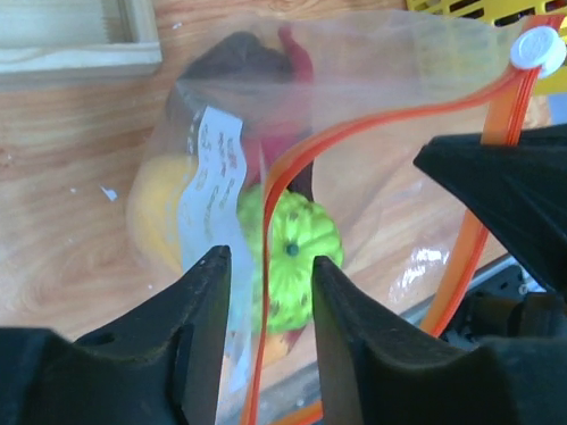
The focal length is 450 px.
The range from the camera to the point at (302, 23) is 0.419m.
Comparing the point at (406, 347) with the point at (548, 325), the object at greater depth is the point at (548, 325).
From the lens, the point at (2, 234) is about 0.329m away.
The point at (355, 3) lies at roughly 0.482m from the camera.
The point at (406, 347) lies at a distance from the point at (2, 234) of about 0.346m.
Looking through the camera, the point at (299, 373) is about 0.460m away.
